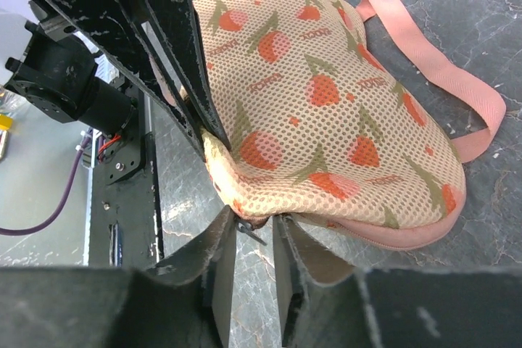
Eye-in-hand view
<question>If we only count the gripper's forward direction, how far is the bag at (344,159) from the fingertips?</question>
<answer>24 mm ahead.</answer>
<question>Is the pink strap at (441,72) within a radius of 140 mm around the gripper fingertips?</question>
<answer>No</answer>
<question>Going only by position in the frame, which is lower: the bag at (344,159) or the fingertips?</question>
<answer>In the frame, the fingertips appear lower than the bag at (344,159).</answer>
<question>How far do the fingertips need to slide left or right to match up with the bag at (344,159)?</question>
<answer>Close to 45 mm right.</answer>
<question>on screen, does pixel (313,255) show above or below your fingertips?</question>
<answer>In the photo, pixel (313,255) is below the fingertips.</answer>
